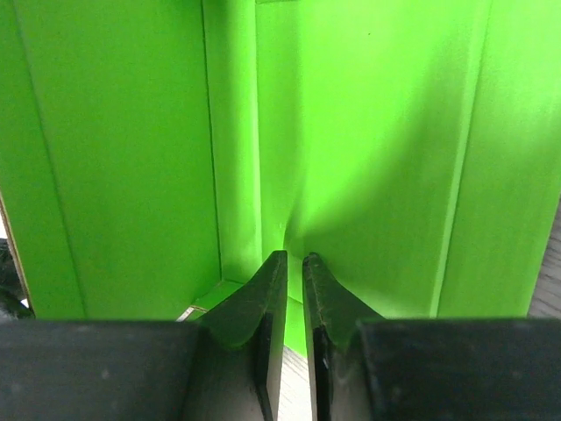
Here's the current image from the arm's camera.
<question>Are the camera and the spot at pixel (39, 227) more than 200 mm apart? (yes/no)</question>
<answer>No</answer>
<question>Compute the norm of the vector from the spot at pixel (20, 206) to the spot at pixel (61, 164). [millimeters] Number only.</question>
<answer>16</answer>
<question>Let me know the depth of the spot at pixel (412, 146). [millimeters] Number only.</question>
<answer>104</answer>
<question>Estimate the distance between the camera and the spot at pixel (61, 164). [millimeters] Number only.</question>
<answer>114</answer>
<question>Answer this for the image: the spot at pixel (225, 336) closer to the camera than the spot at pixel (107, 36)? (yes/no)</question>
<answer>Yes</answer>
